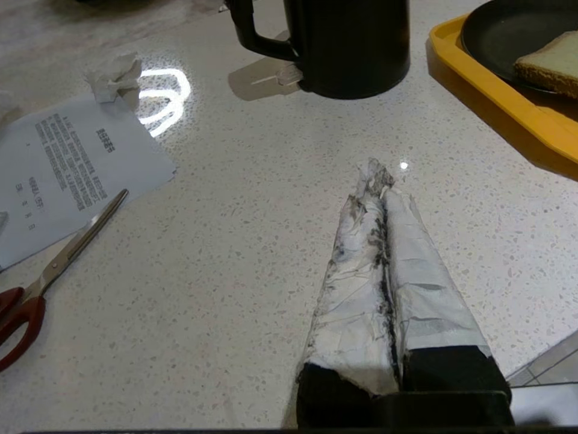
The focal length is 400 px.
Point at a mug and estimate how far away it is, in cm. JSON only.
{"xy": [345, 47], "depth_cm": 40.5}
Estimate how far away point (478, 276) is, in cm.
30.5
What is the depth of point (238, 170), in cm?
40.8
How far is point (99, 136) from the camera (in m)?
0.473
